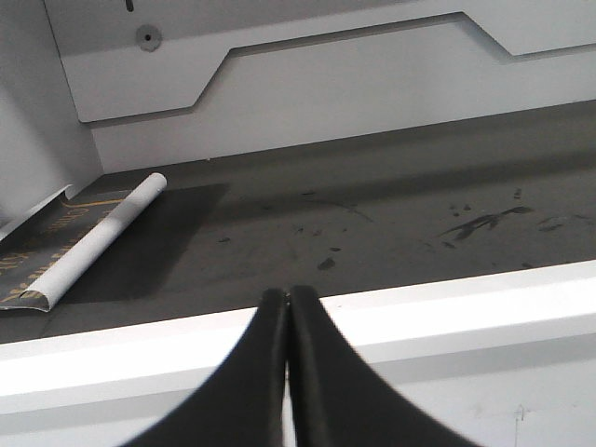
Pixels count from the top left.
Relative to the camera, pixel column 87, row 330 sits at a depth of 0.46 m.
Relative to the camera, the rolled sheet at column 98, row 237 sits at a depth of 0.61 m.
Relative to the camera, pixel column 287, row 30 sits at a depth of 0.99 m.
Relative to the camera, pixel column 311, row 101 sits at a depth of 1.06 m.
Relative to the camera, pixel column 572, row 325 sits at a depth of 0.35 m.
